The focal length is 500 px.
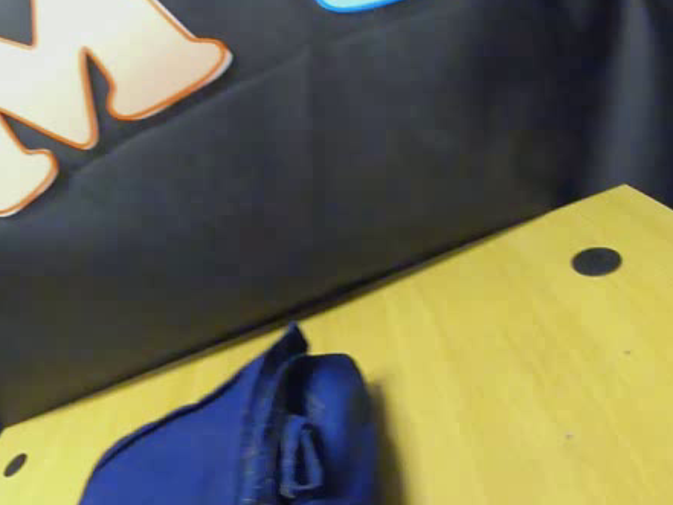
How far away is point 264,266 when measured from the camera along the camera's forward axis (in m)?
0.588

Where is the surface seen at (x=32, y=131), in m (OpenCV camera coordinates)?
(-0.338, -0.180, 0.478)

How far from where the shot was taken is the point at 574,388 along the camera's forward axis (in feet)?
1.104

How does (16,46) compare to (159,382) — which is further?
(159,382)

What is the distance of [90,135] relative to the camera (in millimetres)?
494

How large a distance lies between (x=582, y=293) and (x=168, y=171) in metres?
0.459

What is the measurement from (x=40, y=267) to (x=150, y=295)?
15.2cm

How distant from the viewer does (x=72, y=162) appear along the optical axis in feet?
1.645

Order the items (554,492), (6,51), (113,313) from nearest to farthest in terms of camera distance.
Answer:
(554,492), (6,51), (113,313)

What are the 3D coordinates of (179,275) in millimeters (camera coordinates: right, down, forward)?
(-191, 29, 574)

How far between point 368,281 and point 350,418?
0.307m

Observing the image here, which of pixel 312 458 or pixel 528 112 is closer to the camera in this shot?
pixel 312 458

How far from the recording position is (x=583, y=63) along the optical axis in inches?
21.16

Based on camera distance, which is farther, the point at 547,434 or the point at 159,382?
the point at 159,382

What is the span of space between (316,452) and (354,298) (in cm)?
32.3

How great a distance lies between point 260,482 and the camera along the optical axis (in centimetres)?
25.6

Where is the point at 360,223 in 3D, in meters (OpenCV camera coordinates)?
(0.030, -0.040, 0.586)

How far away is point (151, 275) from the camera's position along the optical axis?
0.569 m

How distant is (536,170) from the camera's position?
59.1 cm

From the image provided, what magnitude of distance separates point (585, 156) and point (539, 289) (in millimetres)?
259

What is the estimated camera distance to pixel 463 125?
55.6cm

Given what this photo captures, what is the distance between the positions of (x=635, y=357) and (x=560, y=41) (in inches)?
17.32

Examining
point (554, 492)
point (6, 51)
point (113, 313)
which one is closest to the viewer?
point (554, 492)
